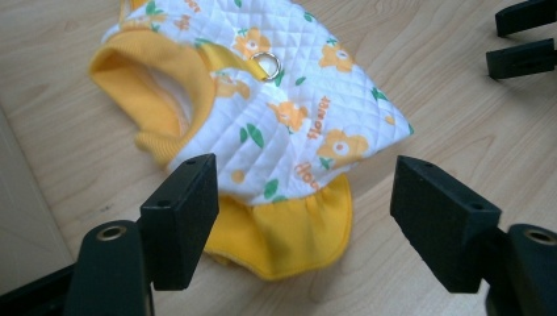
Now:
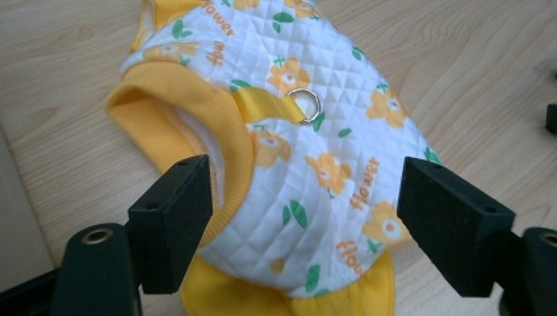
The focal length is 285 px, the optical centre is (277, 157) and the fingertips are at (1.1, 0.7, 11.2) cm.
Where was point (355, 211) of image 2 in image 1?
[311, 141]
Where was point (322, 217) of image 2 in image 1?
[279, 143]
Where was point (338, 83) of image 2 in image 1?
[294, 43]
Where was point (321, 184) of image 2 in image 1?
[280, 121]
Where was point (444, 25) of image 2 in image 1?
[395, 0]
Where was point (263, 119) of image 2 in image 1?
[224, 68]
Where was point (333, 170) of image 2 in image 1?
[292, 113]
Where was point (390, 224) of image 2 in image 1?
[340, 144]
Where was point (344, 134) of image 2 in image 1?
[300, 82]
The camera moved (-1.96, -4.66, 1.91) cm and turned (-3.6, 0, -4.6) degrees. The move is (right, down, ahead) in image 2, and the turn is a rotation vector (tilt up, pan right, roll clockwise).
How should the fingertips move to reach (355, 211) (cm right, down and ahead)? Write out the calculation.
In image 1: (311, 141)
Lens distortion: small
Without the rotation = (311, 141) rotated by (3.6, 0, 4.6) degrees = (313, 126)
Shift in y = 126 - 211 = -85 px
Pixels from centre = 126 - 157 = -31 px
Depth = (focal length * move down - pixels from centre * move ahead) / shift = (285 * (-4.66) - (-31) * 1.91) / (-85) = (-1328.1 - (-59.21)) / (-85) = -1268.89 / (-85) = 14.9 cm
Right of the camera = (x - centre x) * depth / focal length = (355 - 277) * 14.9 / 285 = 4.1 cm
Down from the camera = (y - centre y) * depth / focal length = (211 - 157) * 14.9 / 285 = 2.8 cm
From the fingertips = (right, down, depth) - fingertips = (4.1, 2.8, 14.9) - (1.1, 0.7, 11.2) = (3.0, 2.1, 3.7) cm
Between the fingers? no
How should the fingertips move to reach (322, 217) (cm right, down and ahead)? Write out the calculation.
In image 1: (279, 143)
Lens distortion: small
Without the rotation = (279, 143) rotated by (3.6, 0, 4.6) degrees = (281, 125)
Shift in y = 125 - 217 = -92 px
Pixels from centre = 125 - 157 = -32 px
Depth = (focal length * move down - pixels from centre * move ahead) / shift = (285 * (-4.66) - (-32) * 1.91) / (-92) = (-1328.1 - (-61.12)) / (-92) = -1266.98 / (-92) = 13.8 cm
Right of the camera = (x - centre x) * depth / focal length = (322 - 277) * 13.8 / 285 = 2.2 cm
Down from the camera = (y - centre y) * depth / focal length = (217 - 157) * 13.8 / 285 = 2.9 cm
From the fingertips = (right, down, depth) - fingertips = (2.2, 2.9, 13.8) - (1.1, 0.7, 11.2) = (1.1, 2.2, 2.6) cm
Between the fingers? no
